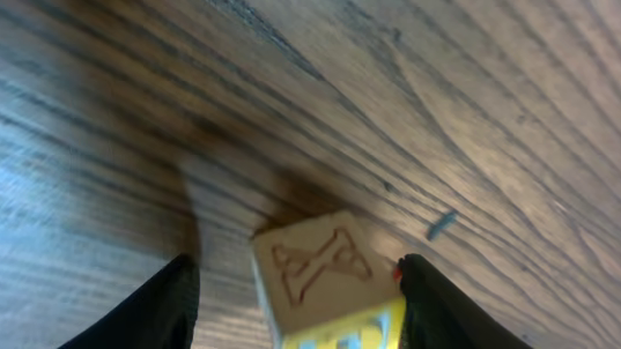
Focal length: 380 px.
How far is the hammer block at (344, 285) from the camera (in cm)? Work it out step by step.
Actual size ≈ 2.9 cm
Endpoints: (263, 306), (391, 274)
Size in pixels = sqrt((391 - 263)^2 + (306 - 274)^2) = 132 px
Distance = focal length * actual size / size in pixels = 380 * 2.9 / 132 = 8.3 cm
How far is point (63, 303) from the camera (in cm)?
9.2
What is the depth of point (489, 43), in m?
0.09
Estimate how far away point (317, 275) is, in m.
0.09
